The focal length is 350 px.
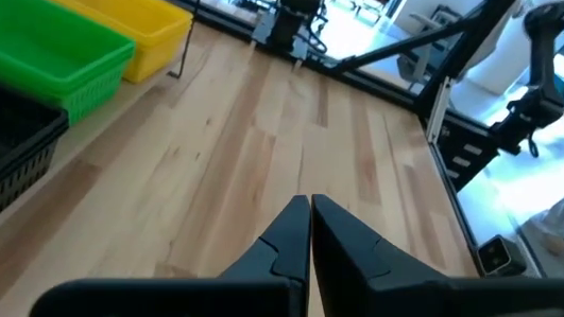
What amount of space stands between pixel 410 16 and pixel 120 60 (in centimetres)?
381.2

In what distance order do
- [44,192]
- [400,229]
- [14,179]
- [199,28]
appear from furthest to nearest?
[199,28] → [400,229] → [44,192] → [14,179]

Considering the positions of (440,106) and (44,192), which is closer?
(44,192)

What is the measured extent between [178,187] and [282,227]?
1.094ft

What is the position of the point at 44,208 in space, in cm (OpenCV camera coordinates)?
(-22.1, 4.6, 31.5)

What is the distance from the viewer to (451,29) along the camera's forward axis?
70.0 cm

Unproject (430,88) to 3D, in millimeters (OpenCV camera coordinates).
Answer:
(339, -160, 783)

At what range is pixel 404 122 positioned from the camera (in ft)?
2.488

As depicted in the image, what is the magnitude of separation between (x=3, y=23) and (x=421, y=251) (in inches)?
22.10

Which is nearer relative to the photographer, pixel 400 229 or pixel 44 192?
pixel 44 192

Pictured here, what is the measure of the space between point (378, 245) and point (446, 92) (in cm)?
78.9

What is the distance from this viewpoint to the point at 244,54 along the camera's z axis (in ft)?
2.313

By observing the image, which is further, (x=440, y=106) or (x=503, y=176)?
(x=503, y=176)

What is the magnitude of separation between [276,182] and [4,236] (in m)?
0.289

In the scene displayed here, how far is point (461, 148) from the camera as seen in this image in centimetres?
86.0

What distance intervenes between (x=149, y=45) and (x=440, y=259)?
461mm

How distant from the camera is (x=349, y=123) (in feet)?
2.163

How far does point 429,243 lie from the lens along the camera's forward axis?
49.0 cm

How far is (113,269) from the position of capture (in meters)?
0.299

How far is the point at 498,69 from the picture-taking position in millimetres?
3606

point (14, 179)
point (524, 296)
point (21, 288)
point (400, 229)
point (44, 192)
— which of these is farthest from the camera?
point (400, 229)

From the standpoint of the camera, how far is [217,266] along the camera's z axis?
341 mm

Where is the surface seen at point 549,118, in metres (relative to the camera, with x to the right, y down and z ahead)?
(0.603, -0.091, 0.773)
